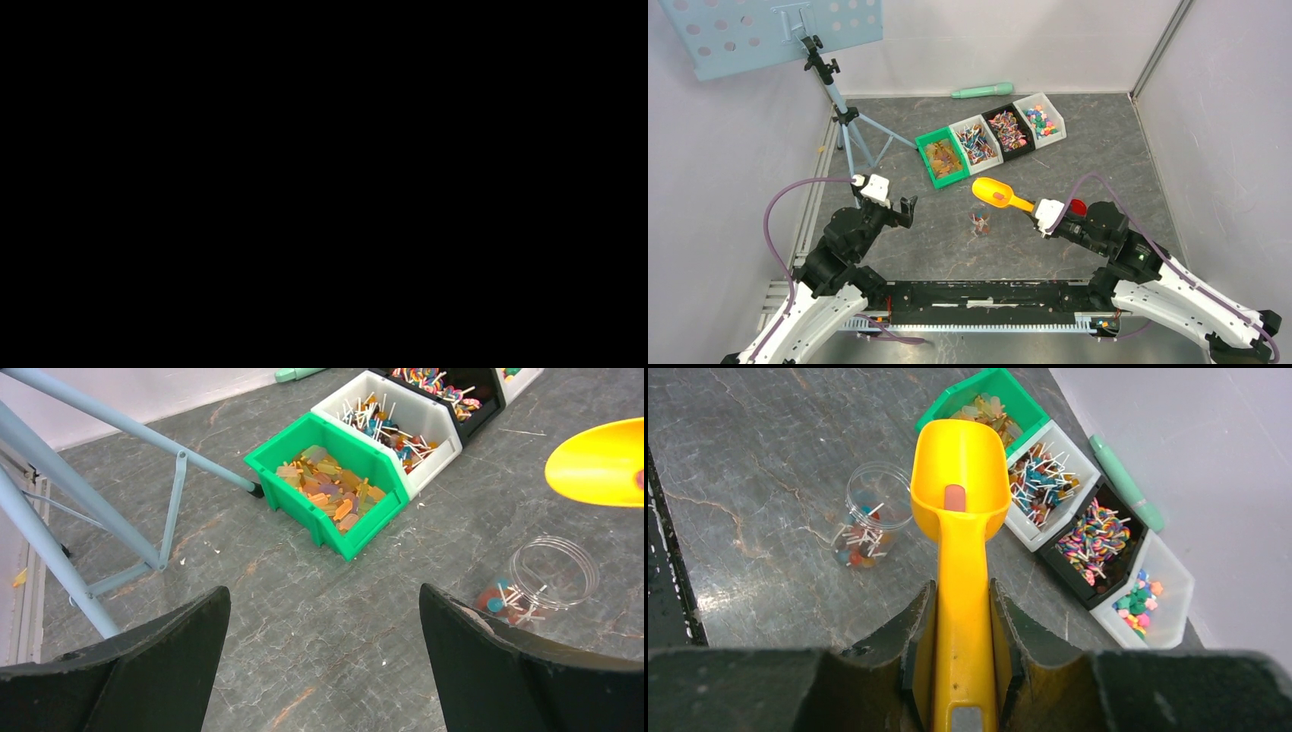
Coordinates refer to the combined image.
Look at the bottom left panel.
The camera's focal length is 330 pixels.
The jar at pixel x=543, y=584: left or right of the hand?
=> right
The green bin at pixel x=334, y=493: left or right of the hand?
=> right
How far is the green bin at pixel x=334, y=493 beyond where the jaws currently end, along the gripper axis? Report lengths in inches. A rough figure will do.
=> 10
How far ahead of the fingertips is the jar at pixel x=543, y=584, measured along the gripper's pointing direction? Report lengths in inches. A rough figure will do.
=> 5
